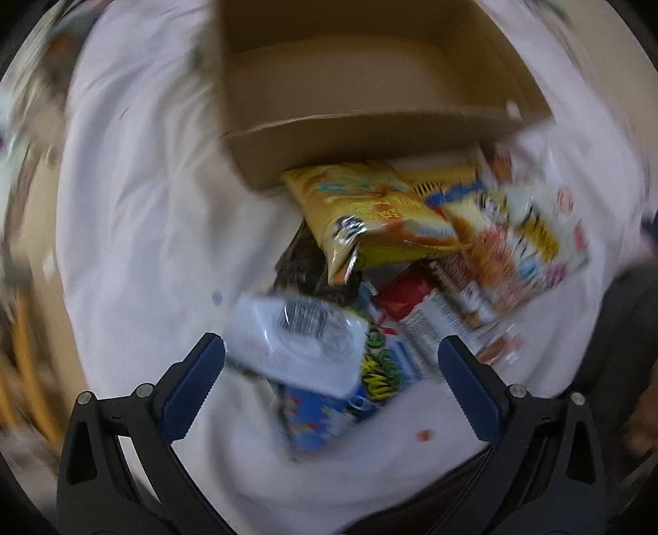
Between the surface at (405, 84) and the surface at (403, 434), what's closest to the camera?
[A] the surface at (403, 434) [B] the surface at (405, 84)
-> [A] the surface at (403, 434)
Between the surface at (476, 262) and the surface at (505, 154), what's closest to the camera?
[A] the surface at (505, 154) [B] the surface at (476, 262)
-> [B] the surface at (476, 262)
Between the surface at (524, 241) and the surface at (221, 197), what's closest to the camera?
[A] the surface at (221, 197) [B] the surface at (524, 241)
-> [B] the surface at (524, 241)
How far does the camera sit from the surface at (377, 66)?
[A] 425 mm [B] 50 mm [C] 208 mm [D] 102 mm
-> [C] 208 mm
